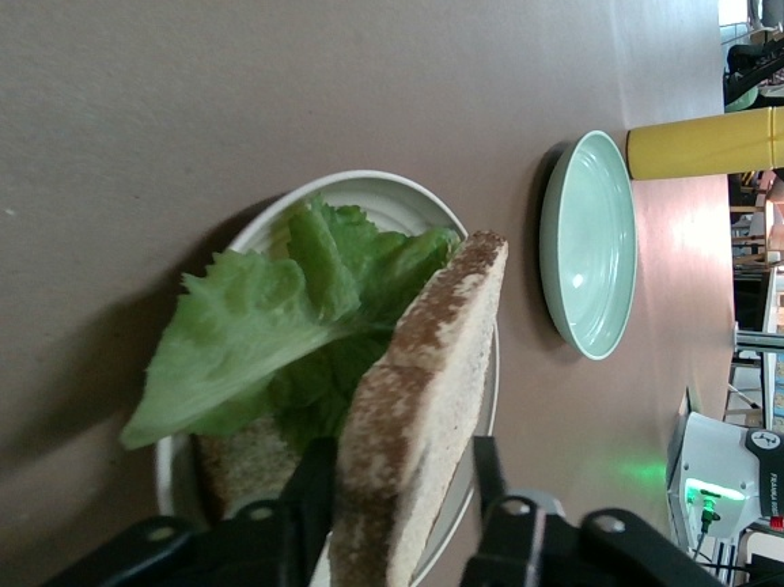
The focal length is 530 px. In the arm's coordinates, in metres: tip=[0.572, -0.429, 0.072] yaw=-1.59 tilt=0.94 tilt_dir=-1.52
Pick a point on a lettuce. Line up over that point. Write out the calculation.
Lettuce: at (260, 329)
Where the gripper would land: (406, 465)
Gap right in the picture ≈ -0.020 m
Gap up in the picture ≈ 0.043 m
Picture right, in the arm's axes = (cos(yaw), sin(yaw)) = (cos(-1.59), sin(-1.59)) = (-0.019, -1.000)
Picture up, in the arm's axes = (-sin(yaw), cos(yaw)) = (1.000, -0.019)
Move = gap right × picture right + gap up × picture up = -0.020 × (-0.019, -1.000) + 0.043 × (1.000, -0.019) = (0.043, 0.019) m
Target = tip + move = (0.572, -0.429) + (0.043, 0.019) = (0.615, -0.410) m
Length of the move = √(0.043² + 0.019²) = 0.047 m
Lined up to begin with (within 0.02 m)? 0.047 ≥ 0.02, so no
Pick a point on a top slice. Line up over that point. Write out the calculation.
Top slice: at (421, 398)
Where the gripper would land: (406, 465)
Gap right in the picture ≈ -0.016 m (measured parallel to the ground, though from here the point appears right of the landing spot)
Gap up in the picture ≈ 0.028 m
Picture right, in the arm's axes = (cos(yaw), sin(yaw)) = (cos(-1.59), sin(-1.59)) = (-0.019, -1.000)
Picture up, in the arm's axes = (-sin(yaw), cos(yaw)) = (1.000, -0.019)
Move = gap right × picture right + gap up × picture up = -0.016 × (-0.019, -1.000) + 0.028 × (1.000, -0.019) = (0.028, 0.015) m
Target = tip + move = (0.572, -0.429) + (0.028, 0.015) = (0.600, -0.414) m
Length of the move = √(0.028² + 0.015²) = 0.032 m
Lined up to begin with (within 0.02 m)? 0.032 ≥ 0.02, so no
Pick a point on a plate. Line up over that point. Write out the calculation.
Plate: at (367, 186)
Where the gripper would land: (406, 465)
Gap right in the picture ≈ 0.053 m (measured parallel to the ground, though from here the point appears left of the landing spot)
Gap up in the picture ≈ 0.097 m
Picture right, in the arm's axes = (cos(yaw), sin(yaw)) = (cos(-1.59), sin(-1.59)) = (-0.019, -1.000)
Picture up, in the arm's axes = (-sin(yaw), cos(yaw)) = (1.000, -0.019)
Move = gap right × picture right + gap up × picture up = 0.053 × (-0.019, -1.000) + 0.097 × (1.000, -0.019) = (0.096, -0.055) m
Target = tip + move = (0.572, -0.429) + (0.096, -0.055) = (0.668, -0.484) m
Length of the move = √(0.096² + (-0.055)²) = 0.111 m
Lined up to begin with (within 0.02 m)? 0.111 ≥ 0.02, so no
